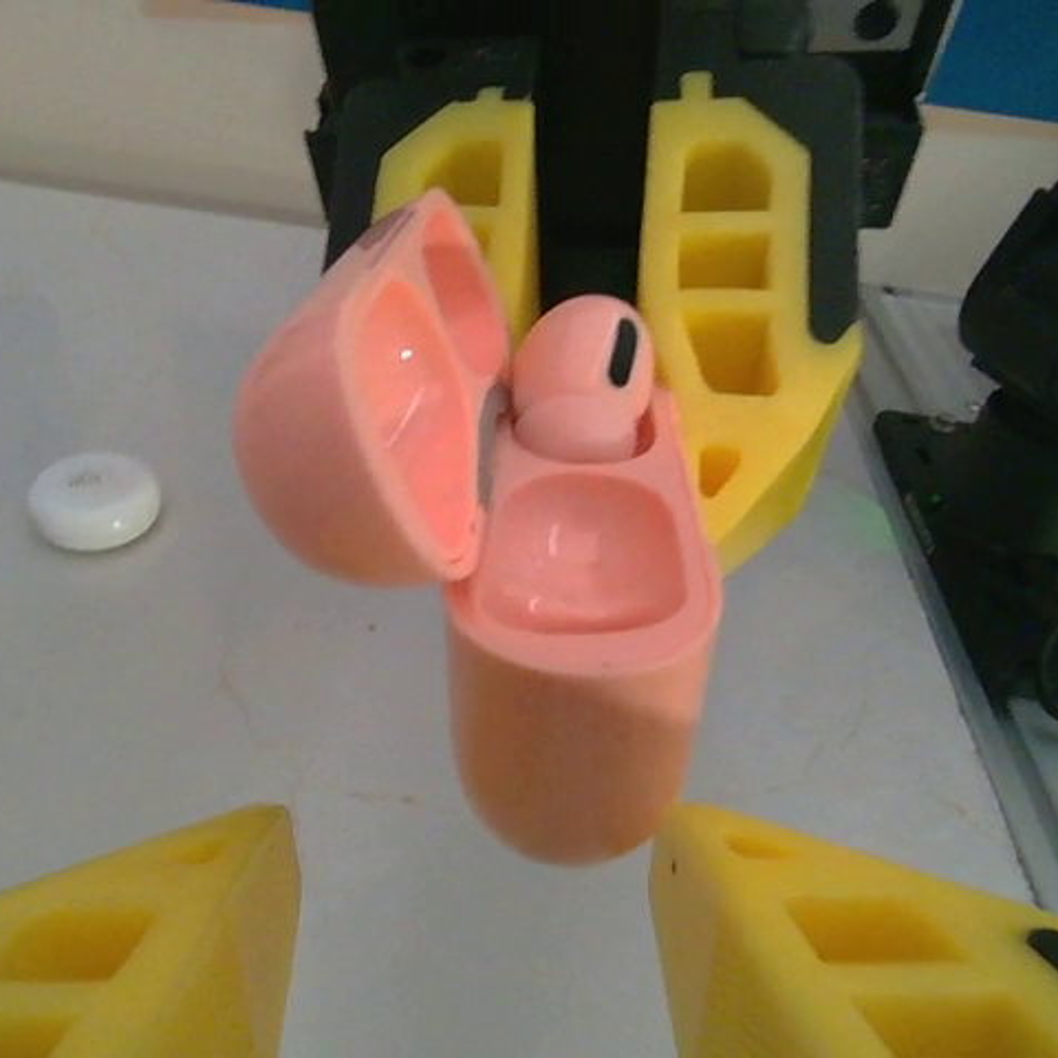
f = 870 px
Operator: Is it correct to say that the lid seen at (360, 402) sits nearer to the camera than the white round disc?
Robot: Yes
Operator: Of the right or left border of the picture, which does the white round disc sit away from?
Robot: Right
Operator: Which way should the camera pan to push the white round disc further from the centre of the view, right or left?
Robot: Right
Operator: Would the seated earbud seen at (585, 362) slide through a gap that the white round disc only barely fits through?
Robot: Yes
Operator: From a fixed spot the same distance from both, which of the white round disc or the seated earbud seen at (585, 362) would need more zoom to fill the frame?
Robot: The seated earbud
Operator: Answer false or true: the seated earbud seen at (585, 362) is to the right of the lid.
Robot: True
